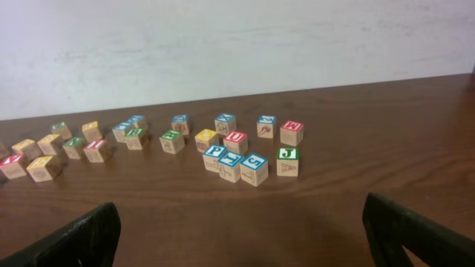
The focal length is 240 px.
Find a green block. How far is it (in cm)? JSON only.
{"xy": [287, 154], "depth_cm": 34.6}
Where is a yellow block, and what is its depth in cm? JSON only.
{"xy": [206, 133], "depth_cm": 41.9}
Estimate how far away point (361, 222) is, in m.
0.27
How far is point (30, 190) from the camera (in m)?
0.39
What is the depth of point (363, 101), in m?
0.52
